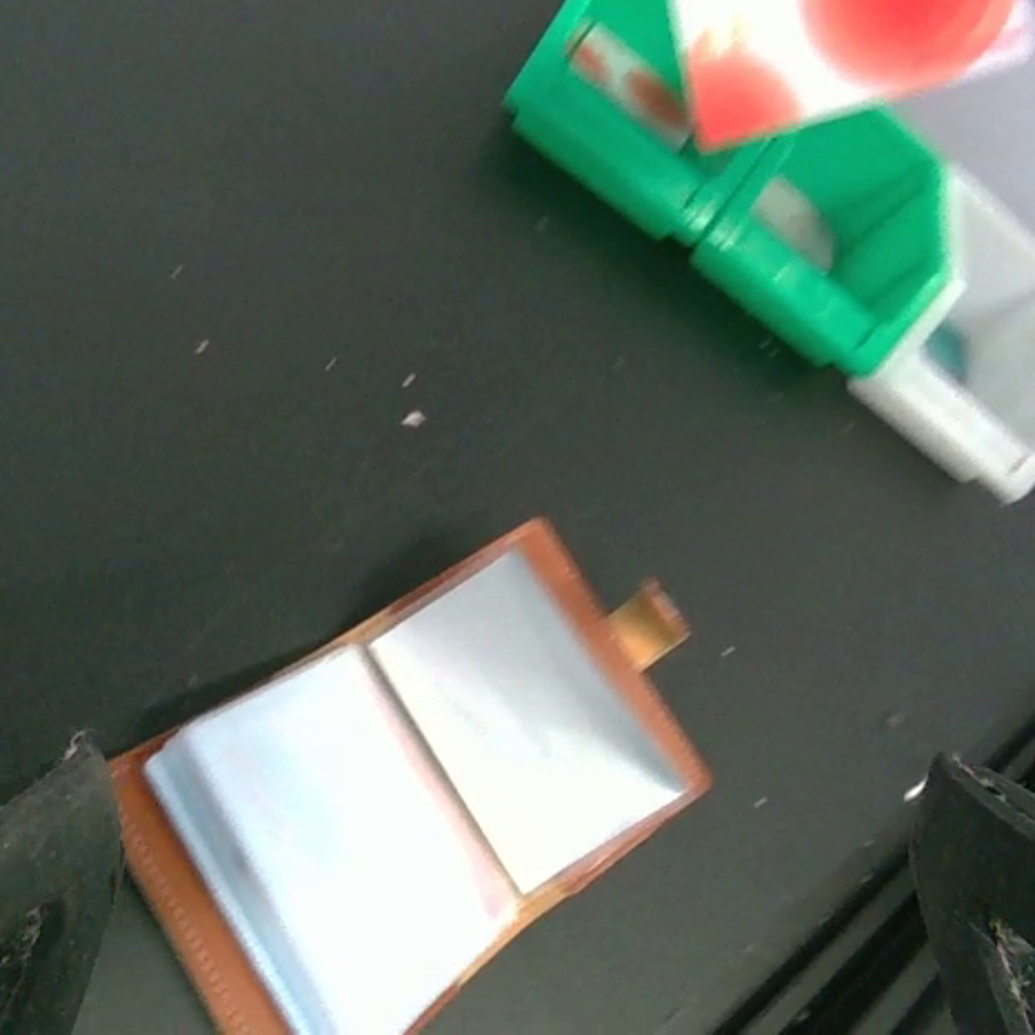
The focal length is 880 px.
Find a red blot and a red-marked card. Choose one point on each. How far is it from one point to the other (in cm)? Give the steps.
Red blot: pixel (902, 29), depth ≈ 22.3 cm
Red-marked card: pixel (785, 47), depth ≈ 23.2 cm
Difference in the image plane ≈ 2.8 cm
Depth difference = 23.2 − 22.3 = 0.9 cm
Straight-line distance = √(difference in the image plane² + depth difference²) = √(2.8² + 0.9²) = 2.9 cm
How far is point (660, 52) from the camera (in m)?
0.55
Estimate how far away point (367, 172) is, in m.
0.38
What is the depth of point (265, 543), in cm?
27.8
